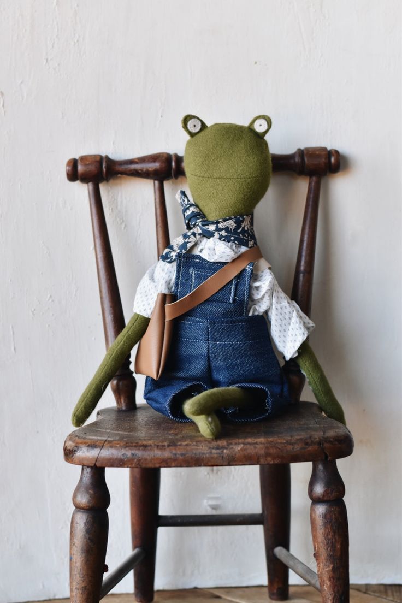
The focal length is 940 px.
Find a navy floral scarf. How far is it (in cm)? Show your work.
Pixel: (208, 229)
Edge pixels: (166, 247), (253, 228)
Span in pixels = sqrt((253 - 166)^2 + (247 - 228)^2) = 89 px
Actual span: about 9.3 cm
Depth = focal length * actual span / span in pixels = 940 * 9.3 / 89 = 98.2 cm
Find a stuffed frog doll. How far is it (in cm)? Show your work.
Pixel: (234, 313)
Edge pixels: (214, 436), (226, 125)
Span in pixels = sqrt((226 - 214)^2 + (436 - 125)^2) = 311 px
Actual span: about 32.1 cm
Depth = focal length * actual span / span in pixels = 940 * 32.1 / 311 = 97.0 cm
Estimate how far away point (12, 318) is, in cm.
109.2
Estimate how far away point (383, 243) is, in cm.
110.3
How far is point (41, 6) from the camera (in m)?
1.08
